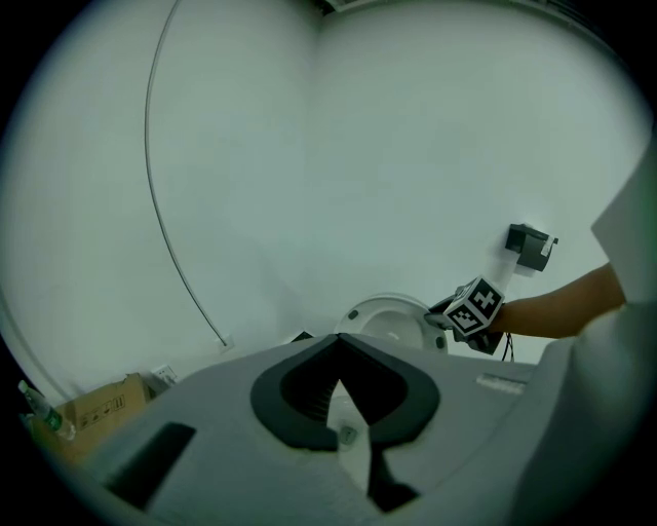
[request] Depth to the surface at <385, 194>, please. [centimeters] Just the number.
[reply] 61.1
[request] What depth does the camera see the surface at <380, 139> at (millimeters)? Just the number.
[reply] 545
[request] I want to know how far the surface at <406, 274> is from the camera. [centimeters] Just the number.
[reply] 65.5
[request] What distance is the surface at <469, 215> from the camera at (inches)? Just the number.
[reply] 17.9
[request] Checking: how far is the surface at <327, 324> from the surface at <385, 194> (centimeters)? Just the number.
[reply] 85.1
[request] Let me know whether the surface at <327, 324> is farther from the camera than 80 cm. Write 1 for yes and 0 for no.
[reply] 1
